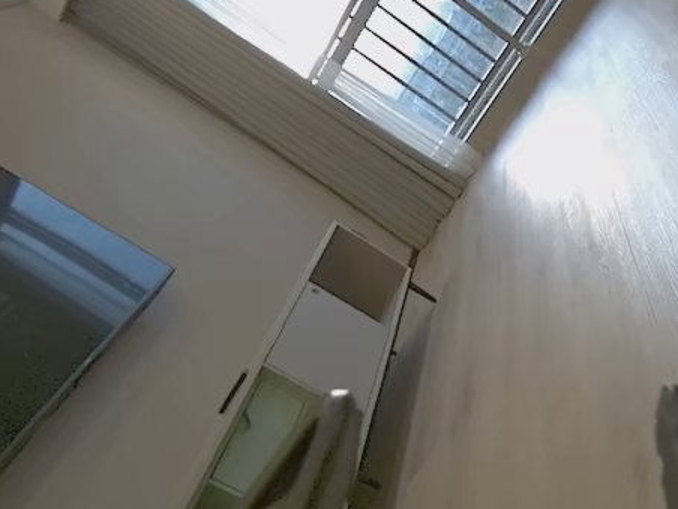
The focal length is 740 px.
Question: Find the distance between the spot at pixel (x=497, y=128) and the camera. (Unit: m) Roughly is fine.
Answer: 3.7 m or so.

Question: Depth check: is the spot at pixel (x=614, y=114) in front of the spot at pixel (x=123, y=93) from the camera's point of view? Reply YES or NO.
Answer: YES.

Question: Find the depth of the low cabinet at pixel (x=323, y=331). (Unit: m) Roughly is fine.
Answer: Looks like 2.2 m.

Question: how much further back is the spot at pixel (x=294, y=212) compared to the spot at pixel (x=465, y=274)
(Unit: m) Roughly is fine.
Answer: 0.9 m more distance.

